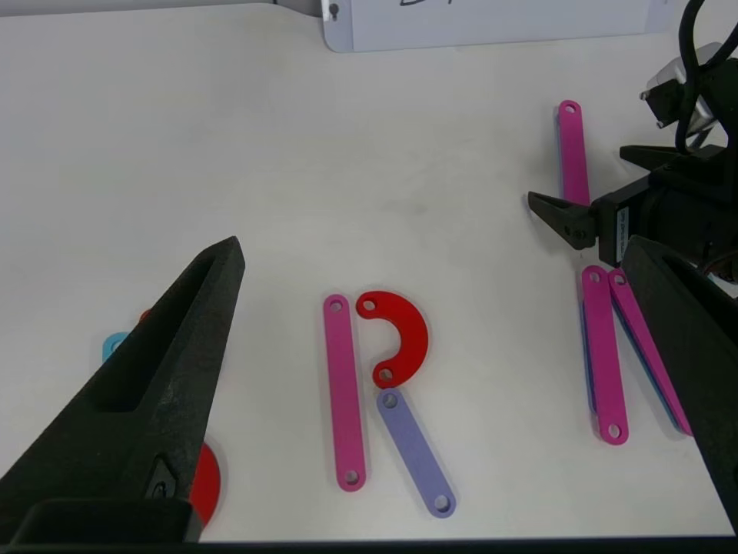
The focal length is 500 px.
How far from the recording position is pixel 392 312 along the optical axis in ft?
1.159

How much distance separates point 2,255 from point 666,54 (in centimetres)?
61.1

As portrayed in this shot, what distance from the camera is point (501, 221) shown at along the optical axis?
0.393 meters

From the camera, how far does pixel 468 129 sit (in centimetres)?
42.8

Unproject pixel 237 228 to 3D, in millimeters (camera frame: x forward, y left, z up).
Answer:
(377, 97, 36)

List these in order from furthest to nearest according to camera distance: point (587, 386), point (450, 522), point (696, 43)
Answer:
point (696, 43) → point (587, 386) → point (450, 522)

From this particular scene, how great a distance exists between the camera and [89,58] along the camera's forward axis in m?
0.433

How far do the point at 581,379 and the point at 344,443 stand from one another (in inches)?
6.84

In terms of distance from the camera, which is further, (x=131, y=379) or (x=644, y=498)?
(x=644, y=498)

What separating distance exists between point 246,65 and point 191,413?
416 millimetres

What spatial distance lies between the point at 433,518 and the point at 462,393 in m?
0.081

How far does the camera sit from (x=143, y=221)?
1.231ft

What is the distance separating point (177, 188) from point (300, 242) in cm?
10.5

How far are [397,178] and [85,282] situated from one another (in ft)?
0.790

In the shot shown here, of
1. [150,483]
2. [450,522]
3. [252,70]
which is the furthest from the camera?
[252,70]

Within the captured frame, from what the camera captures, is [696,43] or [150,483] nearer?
[150,483]

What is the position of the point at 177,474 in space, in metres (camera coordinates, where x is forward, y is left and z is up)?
(0.083, 0.031, -0.032)

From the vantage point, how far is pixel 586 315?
0.358 meters

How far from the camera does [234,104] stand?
0.423 meters

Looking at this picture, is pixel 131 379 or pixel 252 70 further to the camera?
pixel 252 70

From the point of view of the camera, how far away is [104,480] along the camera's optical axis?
6.6cm

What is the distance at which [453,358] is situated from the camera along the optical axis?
348 mm

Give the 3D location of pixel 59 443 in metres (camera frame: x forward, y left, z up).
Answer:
(0.071, 0.043, -0.023)
